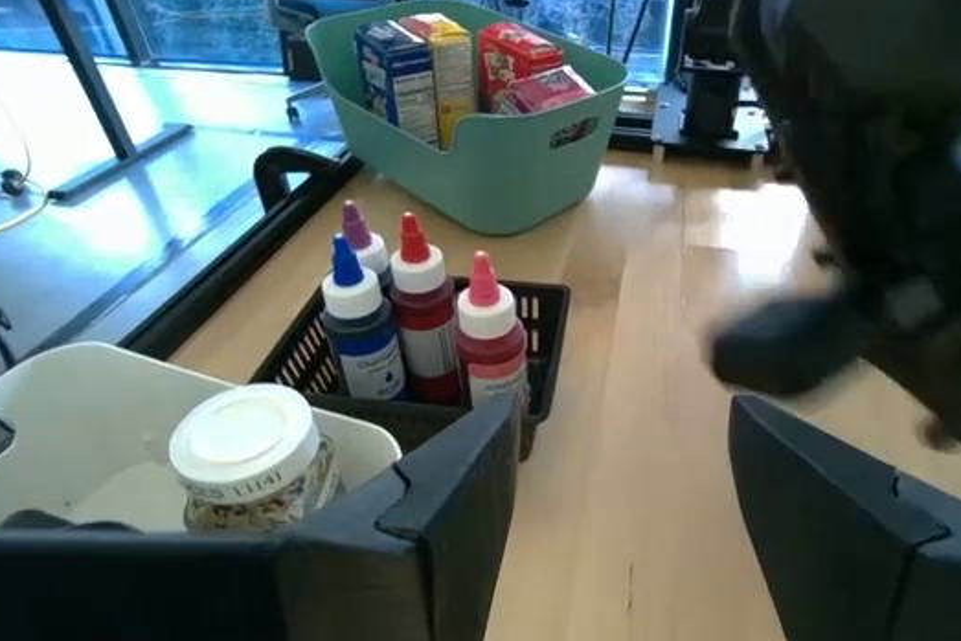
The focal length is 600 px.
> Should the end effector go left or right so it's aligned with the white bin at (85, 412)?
left
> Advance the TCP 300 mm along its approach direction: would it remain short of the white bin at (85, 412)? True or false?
false
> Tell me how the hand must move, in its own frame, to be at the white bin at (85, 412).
left: 247 mm, down: 87 mm and forward: 158 mm
